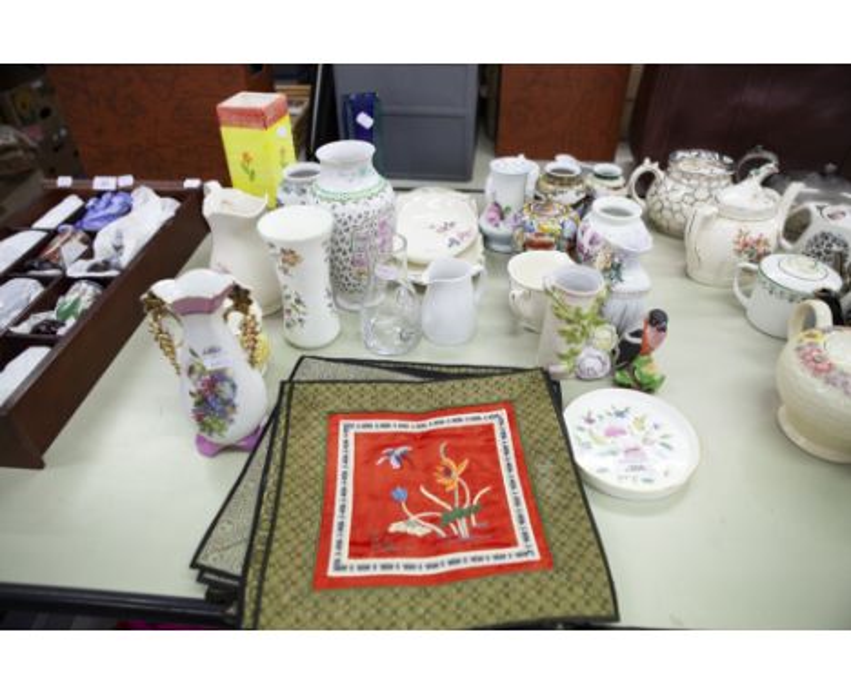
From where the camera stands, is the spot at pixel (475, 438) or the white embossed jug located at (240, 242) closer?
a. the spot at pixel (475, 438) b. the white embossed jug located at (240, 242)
a.
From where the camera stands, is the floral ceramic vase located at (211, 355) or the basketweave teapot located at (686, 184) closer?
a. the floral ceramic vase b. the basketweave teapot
a.
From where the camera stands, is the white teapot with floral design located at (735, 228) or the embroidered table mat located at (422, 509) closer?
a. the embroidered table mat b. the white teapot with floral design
a.
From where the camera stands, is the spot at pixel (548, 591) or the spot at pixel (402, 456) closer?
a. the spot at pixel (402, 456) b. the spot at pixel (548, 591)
b.
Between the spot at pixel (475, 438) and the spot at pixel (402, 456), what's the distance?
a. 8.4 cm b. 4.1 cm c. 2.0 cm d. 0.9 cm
a.
